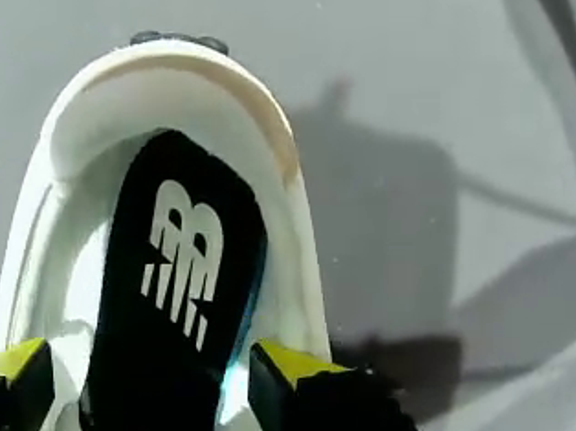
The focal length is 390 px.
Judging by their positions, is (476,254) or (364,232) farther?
(476,254)

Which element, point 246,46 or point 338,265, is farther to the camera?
point 338,265

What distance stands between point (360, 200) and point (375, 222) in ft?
0.049

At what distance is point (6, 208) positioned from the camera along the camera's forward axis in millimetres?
148

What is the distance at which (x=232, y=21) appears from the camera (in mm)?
176

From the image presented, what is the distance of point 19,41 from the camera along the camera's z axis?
143 mm

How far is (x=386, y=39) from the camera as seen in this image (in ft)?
0.666

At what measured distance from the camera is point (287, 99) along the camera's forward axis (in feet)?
0.613

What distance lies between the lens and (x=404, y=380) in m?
0.223

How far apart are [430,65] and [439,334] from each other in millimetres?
161

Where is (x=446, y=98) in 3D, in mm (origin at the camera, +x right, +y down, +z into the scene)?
(101, -68, 218)

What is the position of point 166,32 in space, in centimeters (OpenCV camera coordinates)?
(-5.4, -8.9, 16.6)

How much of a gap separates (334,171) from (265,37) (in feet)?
0.247

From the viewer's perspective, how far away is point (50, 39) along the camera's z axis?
14.9cm

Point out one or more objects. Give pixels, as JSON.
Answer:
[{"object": "black insole", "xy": [177, 222]}, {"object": "shoe", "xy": [166, 85]}]

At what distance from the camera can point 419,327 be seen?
222 mm

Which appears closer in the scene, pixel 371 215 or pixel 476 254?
pixel 371 215
